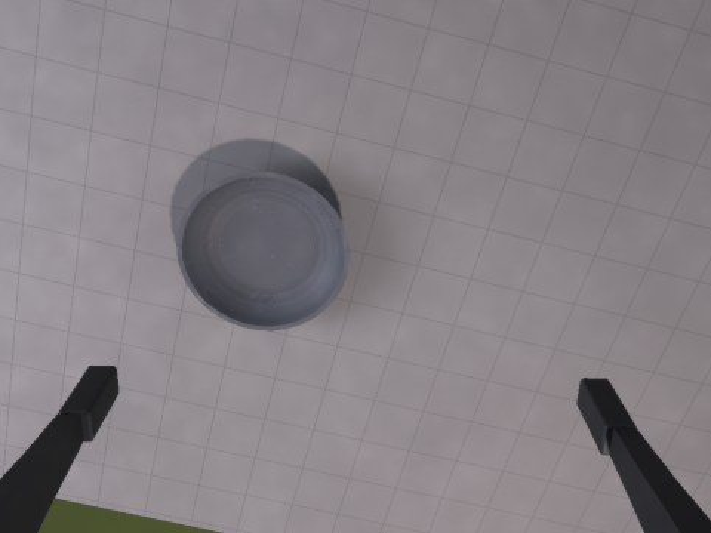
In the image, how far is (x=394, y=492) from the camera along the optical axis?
1.770 ft

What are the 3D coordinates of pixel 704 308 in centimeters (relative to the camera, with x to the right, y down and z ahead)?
(22.0, 2.7, 47.5)

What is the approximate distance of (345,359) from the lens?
494mm

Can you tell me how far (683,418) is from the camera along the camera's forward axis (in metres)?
0.510

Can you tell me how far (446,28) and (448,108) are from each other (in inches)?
1.71

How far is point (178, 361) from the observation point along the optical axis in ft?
1.630

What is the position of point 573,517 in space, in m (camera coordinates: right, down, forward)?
(0.159, 0.182, 0.547)

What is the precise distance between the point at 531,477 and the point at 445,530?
0.252 feet

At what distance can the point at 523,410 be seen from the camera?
509mm

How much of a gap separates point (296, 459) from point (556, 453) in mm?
181

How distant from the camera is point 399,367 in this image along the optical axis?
19.54 inches

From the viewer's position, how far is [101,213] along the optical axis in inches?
17.88

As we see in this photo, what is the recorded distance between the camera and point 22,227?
45.8 cm

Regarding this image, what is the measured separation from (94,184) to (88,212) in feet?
0.062

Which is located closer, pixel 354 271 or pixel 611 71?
pixel 611 71
